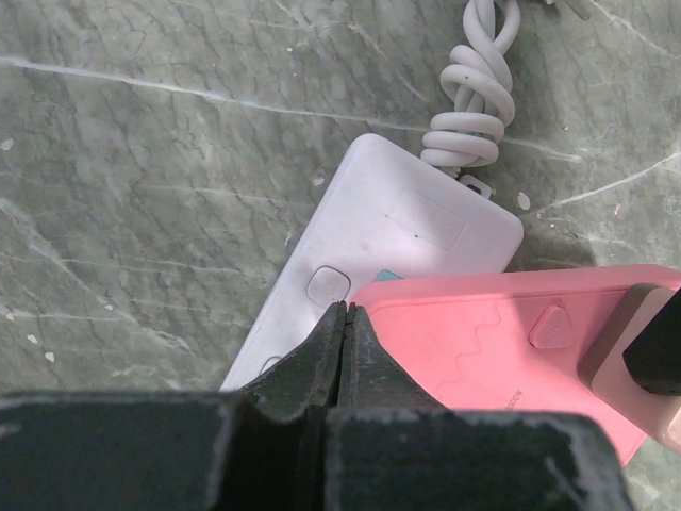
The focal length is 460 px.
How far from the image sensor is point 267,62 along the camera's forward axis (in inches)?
7.80

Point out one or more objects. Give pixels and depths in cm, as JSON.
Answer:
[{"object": "white power strip", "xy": [385, 224], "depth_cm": 17.8}]

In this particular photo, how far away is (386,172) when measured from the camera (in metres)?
0.176

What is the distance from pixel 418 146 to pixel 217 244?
100 millimetres

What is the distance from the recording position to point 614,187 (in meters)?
0.209

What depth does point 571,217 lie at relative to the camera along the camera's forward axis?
0.211 metres

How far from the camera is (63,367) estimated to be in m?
0.215

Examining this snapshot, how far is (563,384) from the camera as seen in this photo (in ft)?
0.512

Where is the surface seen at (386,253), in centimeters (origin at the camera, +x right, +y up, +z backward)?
(1.8, 0.1, -18.0)

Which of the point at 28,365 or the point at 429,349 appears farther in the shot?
the point at 28,365

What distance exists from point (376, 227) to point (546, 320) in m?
0.070

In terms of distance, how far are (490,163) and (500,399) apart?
93mm

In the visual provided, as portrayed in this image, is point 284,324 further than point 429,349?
Yes

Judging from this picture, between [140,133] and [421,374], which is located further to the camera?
[140,133]

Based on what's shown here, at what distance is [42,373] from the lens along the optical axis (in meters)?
0.215

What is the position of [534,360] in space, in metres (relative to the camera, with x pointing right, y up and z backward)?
(0.067, -0.036, -0.155)

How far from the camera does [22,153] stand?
0.660 feet

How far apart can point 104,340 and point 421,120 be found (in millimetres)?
174
